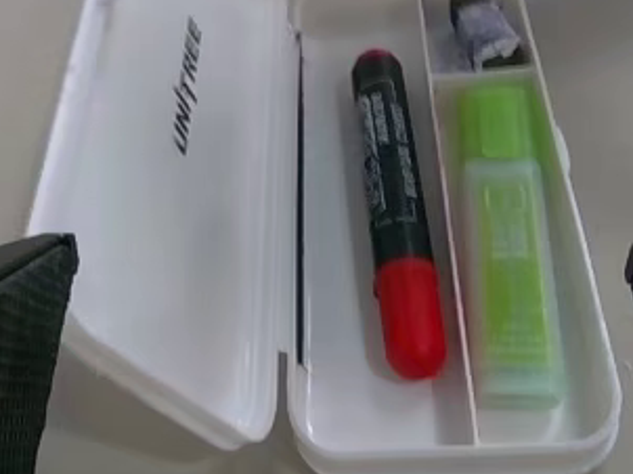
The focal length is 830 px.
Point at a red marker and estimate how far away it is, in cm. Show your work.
Position in the image: (395, 208)
Endpoints: (369, 218), (423, 212)
Apparent span = √((423 − 369)² + (218 − 212)²) = 54 px
Real span ≈ 1.6 cm
Depth = focal length × real span ÷ apparent span = 830 × 1.6 ÷ 54 = 24.6 cm
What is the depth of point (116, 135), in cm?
18.6
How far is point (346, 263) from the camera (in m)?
0.254
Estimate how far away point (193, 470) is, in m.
0.225
